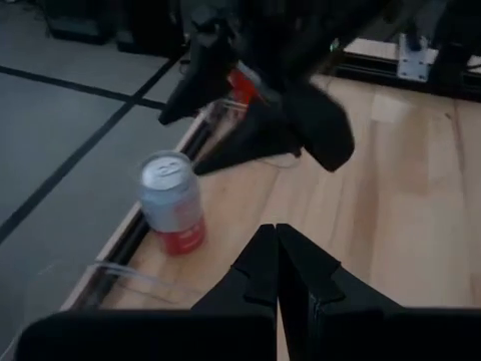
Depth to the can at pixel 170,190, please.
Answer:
roughly 310 millimetres
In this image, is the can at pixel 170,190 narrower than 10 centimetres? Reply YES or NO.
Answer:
YES
